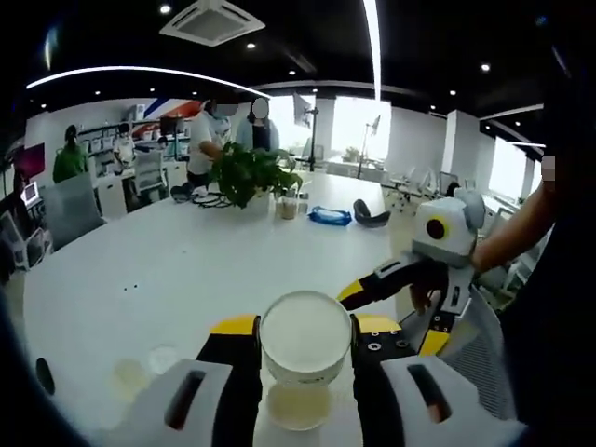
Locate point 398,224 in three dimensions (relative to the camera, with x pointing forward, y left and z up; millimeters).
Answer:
(3007, -1579, -36)

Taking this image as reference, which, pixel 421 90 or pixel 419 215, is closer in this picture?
pixel 419 215

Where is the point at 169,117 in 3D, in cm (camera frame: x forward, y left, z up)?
(276.0, 257.1, 202.7)

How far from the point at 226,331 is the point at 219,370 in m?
0.034

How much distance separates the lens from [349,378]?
0.242 meters

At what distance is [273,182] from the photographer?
765mm

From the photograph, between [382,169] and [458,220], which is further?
[382,169]

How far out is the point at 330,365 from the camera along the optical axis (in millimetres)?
78

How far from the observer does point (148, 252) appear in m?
0.487

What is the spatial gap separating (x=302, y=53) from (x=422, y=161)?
393.8 centimetres

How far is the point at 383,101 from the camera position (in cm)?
438.2

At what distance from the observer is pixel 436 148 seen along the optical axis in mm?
4093

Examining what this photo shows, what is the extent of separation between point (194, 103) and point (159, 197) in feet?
13.659

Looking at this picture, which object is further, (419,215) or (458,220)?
(419,215)

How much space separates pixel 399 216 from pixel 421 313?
11.736 feet

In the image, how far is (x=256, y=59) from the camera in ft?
10.397

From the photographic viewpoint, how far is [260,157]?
716 millimetres
